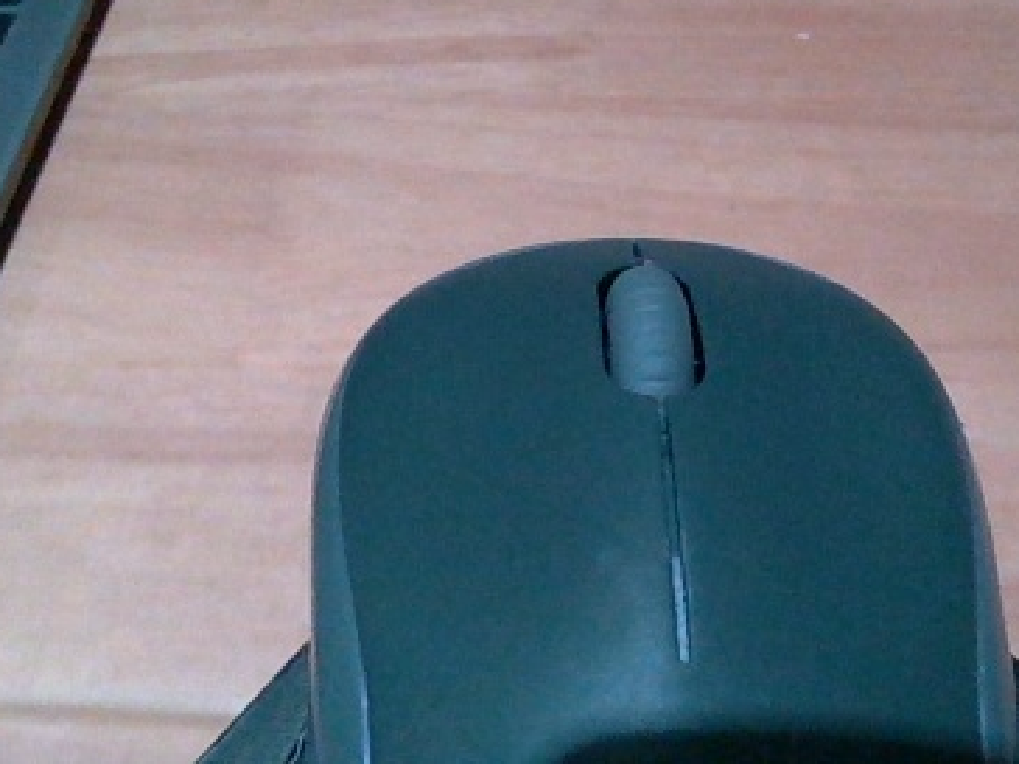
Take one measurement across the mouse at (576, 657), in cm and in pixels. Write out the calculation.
Physical size ≈ 5.1 cm
Opposite edges: (312, 661), (1007, 652)
Apparent size = √((1007 − 312)² + (661 − 652)²) = 695 px
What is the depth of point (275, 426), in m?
0.209
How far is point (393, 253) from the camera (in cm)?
23.6
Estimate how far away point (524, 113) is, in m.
0.262
